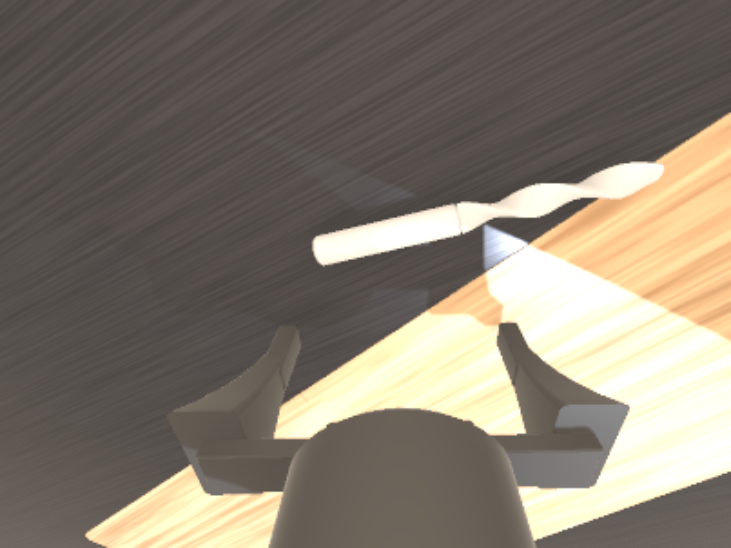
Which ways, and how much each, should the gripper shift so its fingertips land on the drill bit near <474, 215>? right 2.7 cm, up 5.4 cm, forward 0.0 cm
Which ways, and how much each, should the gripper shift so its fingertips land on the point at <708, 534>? right 22.6 cm, down 19.3 cm, forward 0.7 cm
